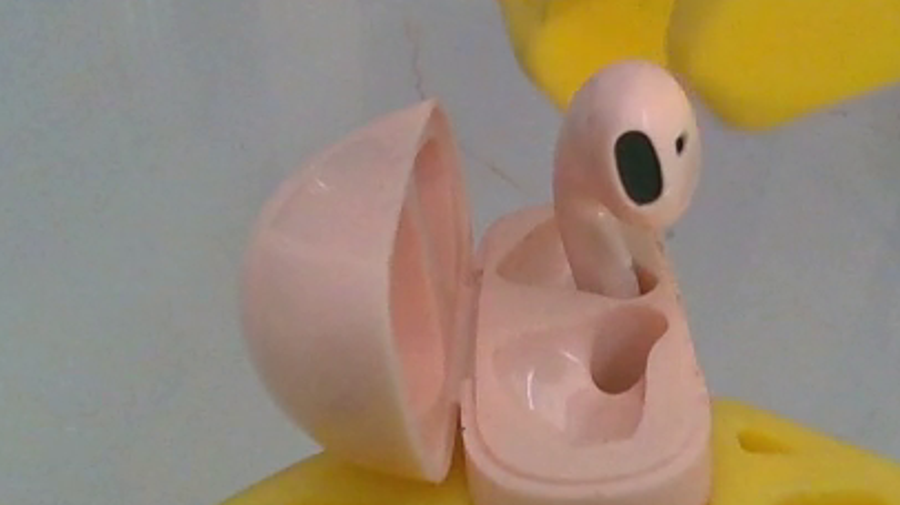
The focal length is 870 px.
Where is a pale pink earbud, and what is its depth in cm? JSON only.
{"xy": [626, 160], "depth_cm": 7.8}
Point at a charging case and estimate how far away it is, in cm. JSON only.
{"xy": [577, 470], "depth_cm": 6.6}
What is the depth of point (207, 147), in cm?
40.7
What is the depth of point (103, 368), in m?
0.301
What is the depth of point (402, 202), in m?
0.070
